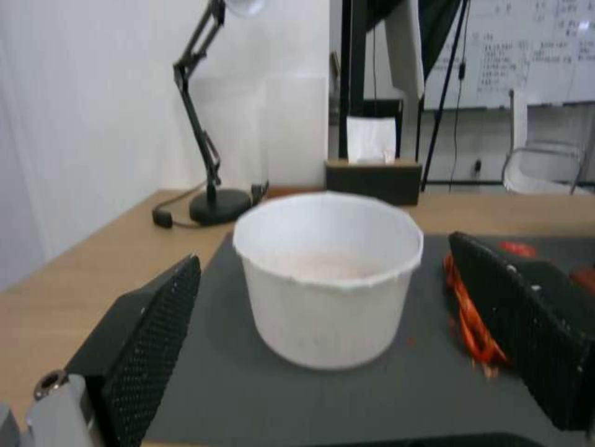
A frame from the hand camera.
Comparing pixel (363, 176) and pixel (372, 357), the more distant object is pixel (363, 176).
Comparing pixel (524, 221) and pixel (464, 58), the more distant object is pixel (464, 58).
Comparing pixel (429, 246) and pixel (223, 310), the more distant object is pixel (429, 246).
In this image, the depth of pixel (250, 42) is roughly 31 inches.
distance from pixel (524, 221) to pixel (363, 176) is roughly 13 inches
